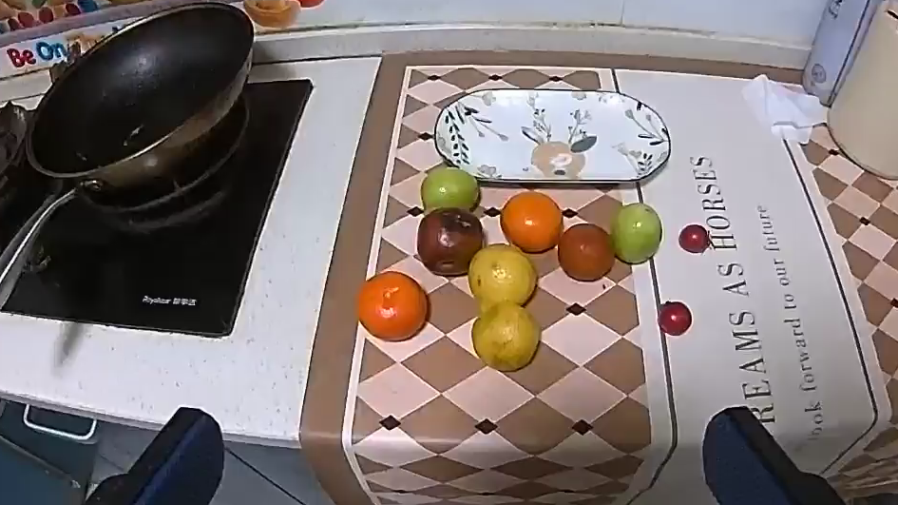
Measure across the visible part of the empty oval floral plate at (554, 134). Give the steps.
Actual size ≈ 28.1 cm
Edges: (432, 134), (671, 138)
Size in the image = sqrt((671 - 432)^2 + (138 - 134)^2) = 239 px
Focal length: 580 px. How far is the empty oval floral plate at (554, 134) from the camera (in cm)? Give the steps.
Depth = focal length * actual size / size in the image = 580 * 28.1 / 239 = 68.2 cm
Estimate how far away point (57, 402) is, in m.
0.495
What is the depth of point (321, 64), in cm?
80.8
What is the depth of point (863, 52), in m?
0.590
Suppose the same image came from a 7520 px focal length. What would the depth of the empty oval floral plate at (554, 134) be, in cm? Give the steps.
Depth = focal length * actual size / size in the image = 7520 * 28.1 / 239 = 884.2 cm
